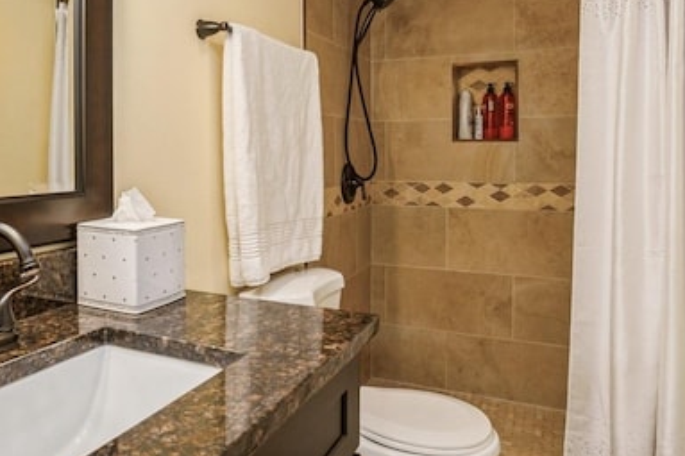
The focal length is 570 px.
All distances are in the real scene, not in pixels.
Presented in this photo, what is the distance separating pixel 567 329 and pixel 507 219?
563 mm

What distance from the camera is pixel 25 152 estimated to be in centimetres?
106

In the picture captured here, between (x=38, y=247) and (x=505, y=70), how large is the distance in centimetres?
246

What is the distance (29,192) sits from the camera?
1.07m

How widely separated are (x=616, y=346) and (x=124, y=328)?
1.53m

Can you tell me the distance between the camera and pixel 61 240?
114 centimetres

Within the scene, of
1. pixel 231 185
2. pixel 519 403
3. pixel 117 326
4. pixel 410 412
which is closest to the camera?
pixel 117 326

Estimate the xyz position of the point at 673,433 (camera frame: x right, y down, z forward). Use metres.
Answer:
(0.93, 0.58, 1.89)

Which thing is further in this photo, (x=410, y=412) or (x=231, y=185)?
(x=410, y=412)

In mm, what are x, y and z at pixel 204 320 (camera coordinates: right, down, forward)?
(-268, 178, 1103)

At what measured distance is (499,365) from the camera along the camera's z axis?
119 inches

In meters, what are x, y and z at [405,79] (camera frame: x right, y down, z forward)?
(0.32, -0.78, 3.01)

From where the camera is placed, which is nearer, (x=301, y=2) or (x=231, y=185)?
(x=231, y=185)

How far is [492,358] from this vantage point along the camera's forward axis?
3.03 m

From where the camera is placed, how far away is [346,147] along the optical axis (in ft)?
8.89

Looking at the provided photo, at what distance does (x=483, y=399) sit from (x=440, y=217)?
2.99ft

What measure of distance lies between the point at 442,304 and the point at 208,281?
1669 mm

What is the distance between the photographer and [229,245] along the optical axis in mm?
1716

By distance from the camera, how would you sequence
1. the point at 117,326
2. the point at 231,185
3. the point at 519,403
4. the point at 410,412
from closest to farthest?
1. the point at 117,326
2. the point at 231,185
3. the point at 410,412
4. the point at 519,403

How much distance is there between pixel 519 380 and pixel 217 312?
2.20 metres

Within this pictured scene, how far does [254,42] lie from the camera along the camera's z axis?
1.66 metres

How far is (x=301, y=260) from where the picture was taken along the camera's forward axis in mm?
2005

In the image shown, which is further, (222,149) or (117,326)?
(222,149)
